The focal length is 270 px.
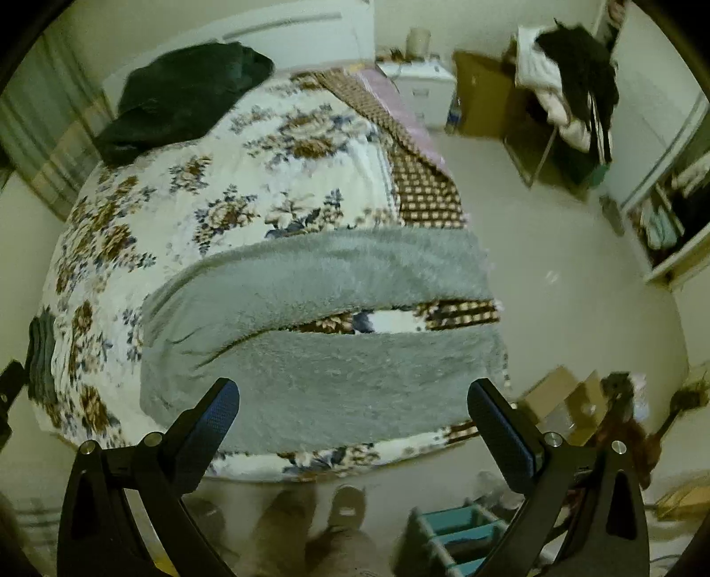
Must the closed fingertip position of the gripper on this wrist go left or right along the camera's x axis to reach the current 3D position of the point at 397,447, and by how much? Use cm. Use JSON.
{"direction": "right", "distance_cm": 8.4}

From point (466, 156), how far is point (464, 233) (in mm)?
1203

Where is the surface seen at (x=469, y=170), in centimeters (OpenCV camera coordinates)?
(69.6, -77.5, 139.2)

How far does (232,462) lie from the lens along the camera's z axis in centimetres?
45.1

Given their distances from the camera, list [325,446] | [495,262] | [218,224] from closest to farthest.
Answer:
[325,446] → [218,224] → [495,262]

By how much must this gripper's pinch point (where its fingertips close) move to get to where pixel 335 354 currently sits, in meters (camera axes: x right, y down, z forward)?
(-0.034, 0.067, 0.380)

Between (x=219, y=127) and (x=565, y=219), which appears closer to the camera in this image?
(x=219, y=127)

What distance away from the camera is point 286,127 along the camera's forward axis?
0.805 m

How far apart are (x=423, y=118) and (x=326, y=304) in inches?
58.72

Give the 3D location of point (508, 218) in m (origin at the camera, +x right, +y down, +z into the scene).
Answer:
(0.849, -0.442, 1.264)

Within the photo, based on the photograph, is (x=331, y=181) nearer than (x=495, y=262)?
Yes

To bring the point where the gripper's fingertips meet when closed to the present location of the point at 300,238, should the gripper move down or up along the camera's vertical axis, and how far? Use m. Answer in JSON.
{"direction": "up", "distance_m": 0.178}

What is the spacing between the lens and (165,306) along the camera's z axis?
1.800 ft

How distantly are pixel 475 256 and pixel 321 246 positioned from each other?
35.2 centimetres

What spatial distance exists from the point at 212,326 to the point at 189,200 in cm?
43.1

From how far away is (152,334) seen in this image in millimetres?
523

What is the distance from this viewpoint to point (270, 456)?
18.02 inches

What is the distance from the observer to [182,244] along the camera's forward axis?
24.39 inches

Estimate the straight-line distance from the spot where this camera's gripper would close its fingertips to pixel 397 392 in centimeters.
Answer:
39.5

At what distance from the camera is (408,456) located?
1.508ft

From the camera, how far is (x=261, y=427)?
47.4cm

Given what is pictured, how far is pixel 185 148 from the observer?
799mm

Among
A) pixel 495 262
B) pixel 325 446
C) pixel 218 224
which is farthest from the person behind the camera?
pixel 495 262

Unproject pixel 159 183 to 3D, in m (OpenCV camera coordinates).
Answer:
(-0.685, -0.414, 0.723)

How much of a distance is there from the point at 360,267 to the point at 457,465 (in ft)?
2.688

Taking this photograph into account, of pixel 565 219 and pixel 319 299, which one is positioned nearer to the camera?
pixel 319 299

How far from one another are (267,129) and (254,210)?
41.2 cm
